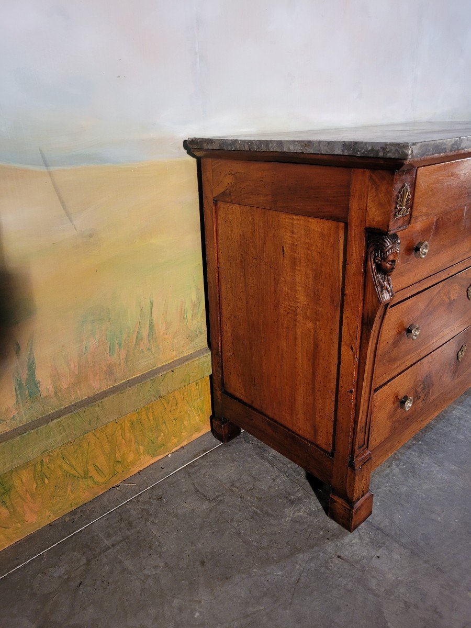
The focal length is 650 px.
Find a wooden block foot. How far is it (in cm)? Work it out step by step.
Pixel: (350, 511)
Opposite edges: (328, 514), (372, 507)
Span in the image = √((372 - 328)² + (514 - 507)²) = 45 px
True span ≈ 11.6 cm
Distance from the camera = focal length · true span / span in the image = 650 · 11.6 / 45 = 167.6 cm
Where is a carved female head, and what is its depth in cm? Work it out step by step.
Pixel: (387, 254)
Opposite edges: (384, 273), (391, 235)
Span in the image = √((391 - 384)² + (273 - 235)²) = 39 px
True span ≈ 8.7 cm
Distance from the camera = focal length · true span / span in the image = 650 · 8.7 / 39 = 145.0 cm
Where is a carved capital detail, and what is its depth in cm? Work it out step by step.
Pixel: (383, 262)
Opposite edges: (383, 233), (383, 302)
Span in the image = 302 - 233 = 69 px
True span ≈ 15.2 cm
Distance from the camera = focal length · true span / span in the image = 650 · 15.2 / 69 = 143.2 cm
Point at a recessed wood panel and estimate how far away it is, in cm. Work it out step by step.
Pixel: (282, 314)
Opposite edges: (267, 210), (297, 433)
Span in the image = √((297 - 267)² + (433 - 210)²) = 225 px
True span ≈ 58.9 cm
Distance from the camera = focal length · true span / span in the image = 650 · 58.9 / 225 = 170.2 cm
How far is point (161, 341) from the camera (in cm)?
185.8
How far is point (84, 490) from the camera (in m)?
1.799
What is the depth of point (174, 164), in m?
1.744
